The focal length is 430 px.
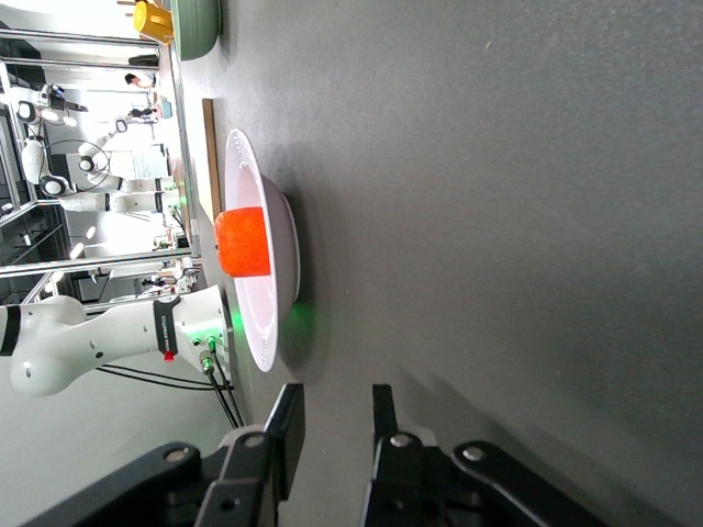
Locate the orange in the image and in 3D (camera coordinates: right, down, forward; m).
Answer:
[244,240], at (-0.093, -0.020, 0.358)

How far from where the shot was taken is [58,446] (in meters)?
0.867

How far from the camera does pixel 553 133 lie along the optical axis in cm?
11.4

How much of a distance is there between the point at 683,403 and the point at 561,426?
0.037 m

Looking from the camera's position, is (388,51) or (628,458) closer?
(628,458)

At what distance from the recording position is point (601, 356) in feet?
0.355

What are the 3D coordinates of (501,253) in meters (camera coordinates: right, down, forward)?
(0.047, -0.004, 0.137)

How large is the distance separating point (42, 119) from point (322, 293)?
2.829 meters

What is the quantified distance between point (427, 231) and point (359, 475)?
0.191 metres

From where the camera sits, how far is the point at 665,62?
87 mm

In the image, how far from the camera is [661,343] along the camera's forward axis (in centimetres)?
9.4

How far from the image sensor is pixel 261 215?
0.360 meters

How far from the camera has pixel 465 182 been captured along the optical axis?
0.149 m

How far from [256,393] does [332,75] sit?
0.538 metres

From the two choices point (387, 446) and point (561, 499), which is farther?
point (387, 446)

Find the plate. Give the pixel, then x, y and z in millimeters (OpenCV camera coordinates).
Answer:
[259, 313], at (-97, 50, 436)

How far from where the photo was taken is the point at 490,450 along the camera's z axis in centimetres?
11.0

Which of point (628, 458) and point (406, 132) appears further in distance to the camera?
point (406, 132)

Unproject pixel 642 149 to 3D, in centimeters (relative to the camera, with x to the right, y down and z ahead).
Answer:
(6.4, -2.6, 9.3)
